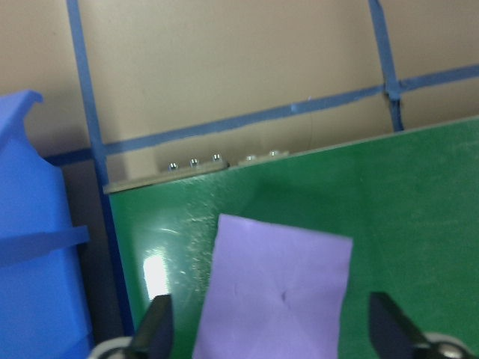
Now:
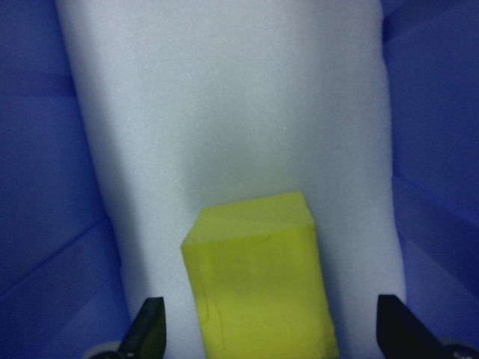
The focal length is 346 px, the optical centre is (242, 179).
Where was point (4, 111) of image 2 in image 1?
out of view
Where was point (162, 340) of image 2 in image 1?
on the gripper
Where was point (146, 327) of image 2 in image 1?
on the gripper
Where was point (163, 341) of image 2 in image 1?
on the gripper
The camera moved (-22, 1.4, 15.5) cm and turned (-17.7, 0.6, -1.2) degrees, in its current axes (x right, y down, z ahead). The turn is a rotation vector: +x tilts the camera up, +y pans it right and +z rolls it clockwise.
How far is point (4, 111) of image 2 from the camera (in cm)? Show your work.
Match in image 1: out of view, so can't triangulate
Estimated depth ≈ 14.5 cm
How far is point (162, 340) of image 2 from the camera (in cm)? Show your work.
Match in image 1: it moves with the camera, so can't triangulate
Estimated depth ≈ 13.6 cm
